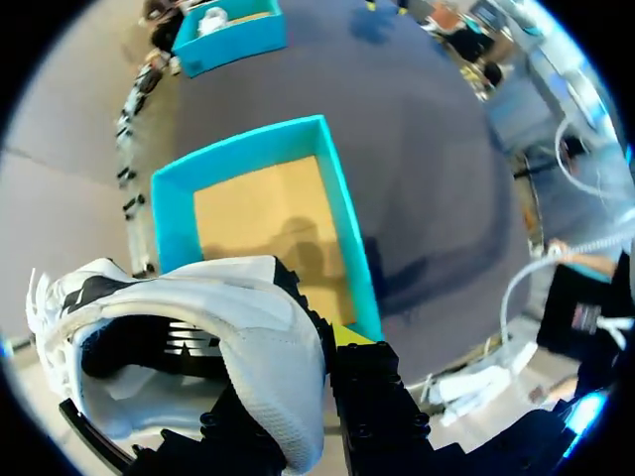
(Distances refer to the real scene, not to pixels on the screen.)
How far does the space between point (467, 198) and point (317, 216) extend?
0.392 m

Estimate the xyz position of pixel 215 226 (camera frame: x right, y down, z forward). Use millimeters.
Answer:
(-205, -33, 395)

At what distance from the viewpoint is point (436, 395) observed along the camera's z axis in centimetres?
105.8

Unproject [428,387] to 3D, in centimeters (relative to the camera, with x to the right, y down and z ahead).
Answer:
(87.2, 112.6, 117.1)

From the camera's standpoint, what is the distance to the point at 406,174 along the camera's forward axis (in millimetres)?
421

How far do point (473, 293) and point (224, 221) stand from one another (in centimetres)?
62.2

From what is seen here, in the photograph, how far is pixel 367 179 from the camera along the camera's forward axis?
0.417 metres

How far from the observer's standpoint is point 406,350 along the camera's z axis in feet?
1.356

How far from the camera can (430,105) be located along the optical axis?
0.429 meters

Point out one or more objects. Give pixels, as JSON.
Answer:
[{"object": "white shoe", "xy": [234, 331]}]

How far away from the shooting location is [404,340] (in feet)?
1.356

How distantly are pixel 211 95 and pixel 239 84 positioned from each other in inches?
3.17

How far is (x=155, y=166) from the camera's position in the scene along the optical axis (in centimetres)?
39.7

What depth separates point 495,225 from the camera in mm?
430

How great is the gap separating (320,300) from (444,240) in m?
0.310
